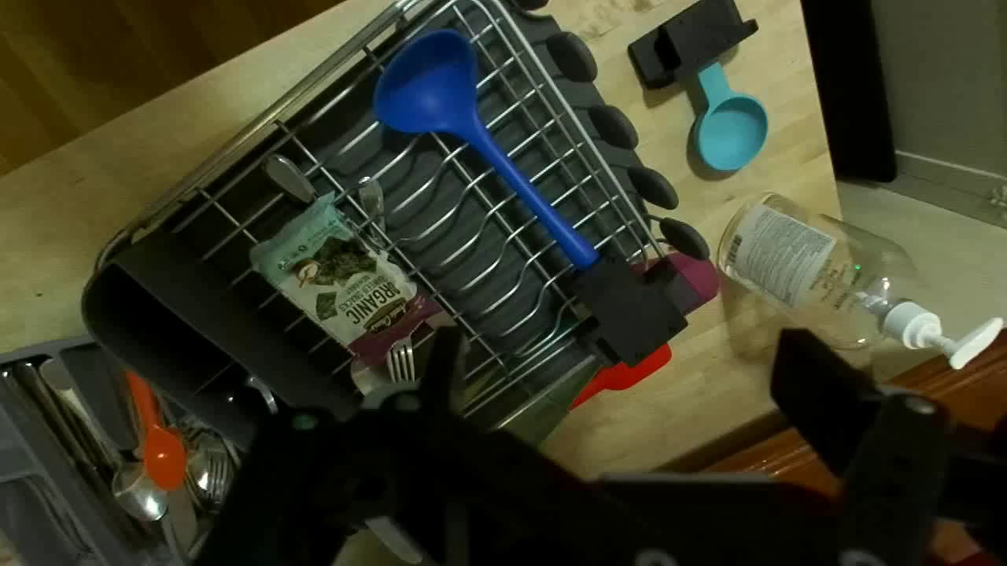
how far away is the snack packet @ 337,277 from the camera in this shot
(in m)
0.476 m

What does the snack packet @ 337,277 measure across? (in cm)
7.9 cm

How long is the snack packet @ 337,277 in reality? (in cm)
13.3 cm

